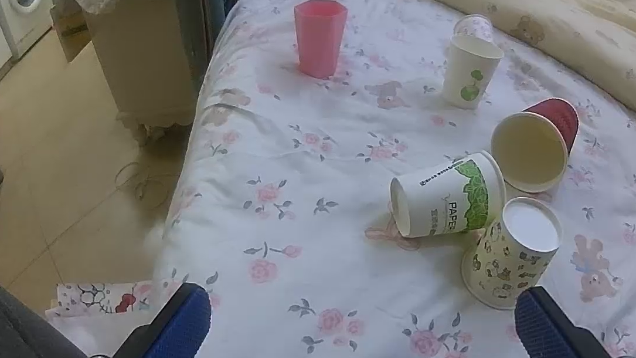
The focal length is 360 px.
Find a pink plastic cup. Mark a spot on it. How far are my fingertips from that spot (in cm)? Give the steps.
Where the fingertips would meet: at (361, 279), depth ≈ 13.1 cm
Pink plastic cup: at (318, 18), depth ≈ 40.0 cm
Ahead = object depth - fingertip depth = 40.0 - 13.1 = 26.9 cm
Right of the fingertips ≈ -5.2 cm
Down from the fingertips ≈ -23.4 cm
Straight-line distance = √(ahead² + right² + down²) = √(26.9² + (-5.2)² + (-23.4)²) = 36.0 cm
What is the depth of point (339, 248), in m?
0.286
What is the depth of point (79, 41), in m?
0.715
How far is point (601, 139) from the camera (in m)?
0.425
